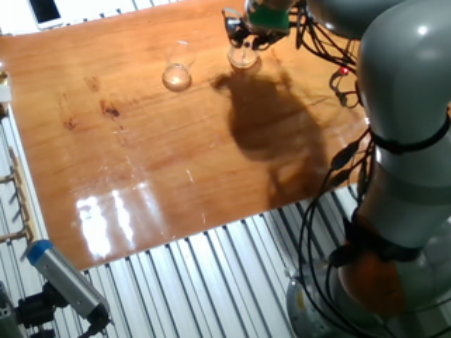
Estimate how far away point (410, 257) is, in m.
0.920
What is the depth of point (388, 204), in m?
0.912
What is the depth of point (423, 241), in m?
0.911
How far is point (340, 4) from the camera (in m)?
0.922
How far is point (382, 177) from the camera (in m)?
0.910
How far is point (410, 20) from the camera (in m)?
0.772
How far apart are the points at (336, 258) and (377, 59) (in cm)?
36.4
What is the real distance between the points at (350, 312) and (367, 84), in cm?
39.2
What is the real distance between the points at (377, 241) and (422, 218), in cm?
7.6
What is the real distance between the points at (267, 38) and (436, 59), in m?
0.698
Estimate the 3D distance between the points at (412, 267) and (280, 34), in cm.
63.3
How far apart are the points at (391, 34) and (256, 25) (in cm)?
57.1
